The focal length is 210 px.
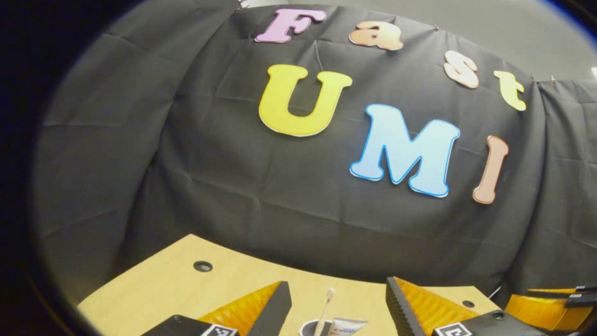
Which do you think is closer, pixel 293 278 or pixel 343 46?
pixel 293 278

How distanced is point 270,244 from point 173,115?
0.880 metres

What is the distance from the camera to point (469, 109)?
673mm

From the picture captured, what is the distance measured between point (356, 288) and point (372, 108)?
2.514 feet

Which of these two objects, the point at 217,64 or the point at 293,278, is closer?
the point at 293,278

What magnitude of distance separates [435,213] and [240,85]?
1.066 meters

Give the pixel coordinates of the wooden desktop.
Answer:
[172,287]

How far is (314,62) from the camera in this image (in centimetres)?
80.4

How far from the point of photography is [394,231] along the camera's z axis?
721 mm

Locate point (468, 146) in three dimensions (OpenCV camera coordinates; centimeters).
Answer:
(72.6, -13.7, 67.2)

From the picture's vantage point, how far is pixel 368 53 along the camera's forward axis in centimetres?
76.9

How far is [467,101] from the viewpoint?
0.674m

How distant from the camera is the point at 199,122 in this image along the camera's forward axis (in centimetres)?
87.9

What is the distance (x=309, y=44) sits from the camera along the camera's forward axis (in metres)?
0.812

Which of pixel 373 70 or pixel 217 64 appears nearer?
pixel 373 70

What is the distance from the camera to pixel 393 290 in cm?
9.9

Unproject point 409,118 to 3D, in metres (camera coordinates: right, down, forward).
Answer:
(0.440, -0.242, 0.734)

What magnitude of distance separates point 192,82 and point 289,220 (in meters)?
0.939
